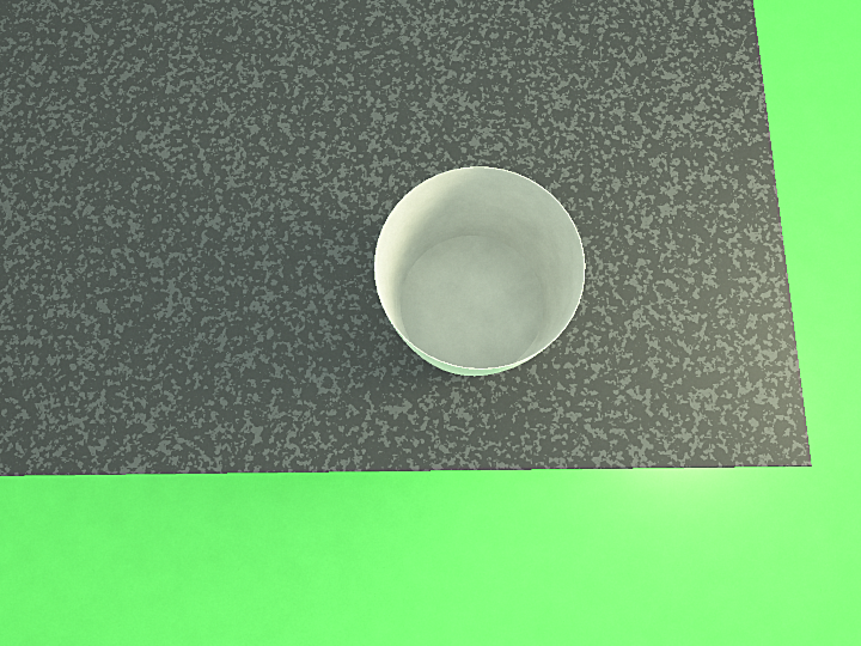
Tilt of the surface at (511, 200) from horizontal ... 86°
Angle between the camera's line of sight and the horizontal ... 78°
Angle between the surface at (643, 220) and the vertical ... 90°
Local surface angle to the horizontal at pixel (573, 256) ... 87°
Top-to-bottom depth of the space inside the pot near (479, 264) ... 20.2cm
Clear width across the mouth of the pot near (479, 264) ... 24.8cm
